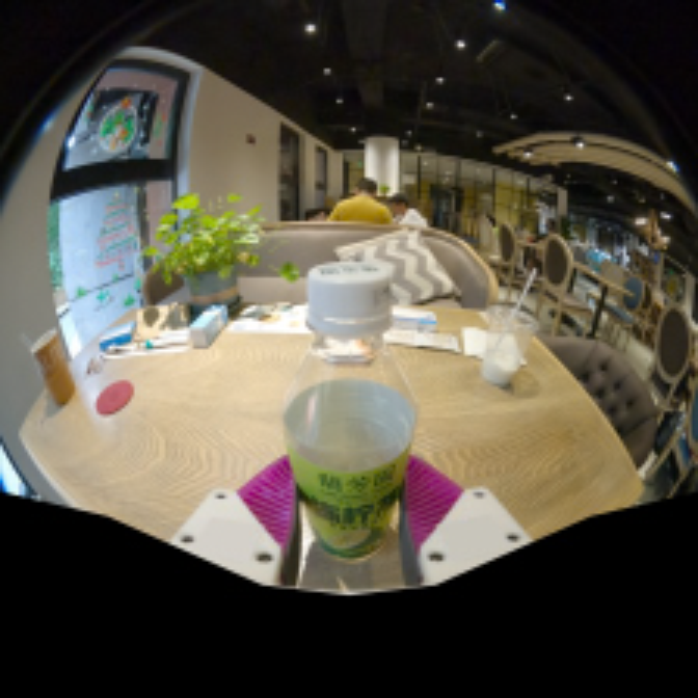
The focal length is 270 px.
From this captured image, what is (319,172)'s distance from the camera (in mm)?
4899

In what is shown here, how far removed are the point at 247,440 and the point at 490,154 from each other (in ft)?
22.70

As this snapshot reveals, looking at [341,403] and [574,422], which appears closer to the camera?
[341,403]

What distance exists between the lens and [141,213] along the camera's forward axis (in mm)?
1145

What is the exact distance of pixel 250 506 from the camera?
0.280ft

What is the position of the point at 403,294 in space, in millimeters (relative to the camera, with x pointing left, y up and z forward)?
(-243, 245, 1226)

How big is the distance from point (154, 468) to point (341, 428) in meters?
0.29

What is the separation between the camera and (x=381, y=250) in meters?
1.30

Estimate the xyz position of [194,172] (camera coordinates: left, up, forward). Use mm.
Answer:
(1154, 1291, 1435)

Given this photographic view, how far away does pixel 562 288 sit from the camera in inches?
68.54

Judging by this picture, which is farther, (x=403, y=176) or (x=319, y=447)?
(x=403, y=176)

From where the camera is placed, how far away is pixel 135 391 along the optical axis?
338 millimetres

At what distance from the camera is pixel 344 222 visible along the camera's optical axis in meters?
1.48

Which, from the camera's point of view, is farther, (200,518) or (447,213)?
(447,213)

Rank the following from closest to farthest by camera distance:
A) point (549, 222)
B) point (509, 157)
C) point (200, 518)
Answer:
point (200, 518) < point (549, 222) < point (509, 157)

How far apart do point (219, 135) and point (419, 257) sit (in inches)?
79.41

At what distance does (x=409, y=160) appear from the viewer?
498.1cm

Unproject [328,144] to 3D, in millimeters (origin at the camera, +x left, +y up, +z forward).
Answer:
(470, 4328, 4602)

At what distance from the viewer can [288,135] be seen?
124.74 inches

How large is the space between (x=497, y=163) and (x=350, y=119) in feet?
11.20

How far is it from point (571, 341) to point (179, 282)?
1.95 meters

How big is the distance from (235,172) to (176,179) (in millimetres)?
791

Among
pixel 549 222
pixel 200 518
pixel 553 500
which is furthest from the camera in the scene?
pixel 549 222
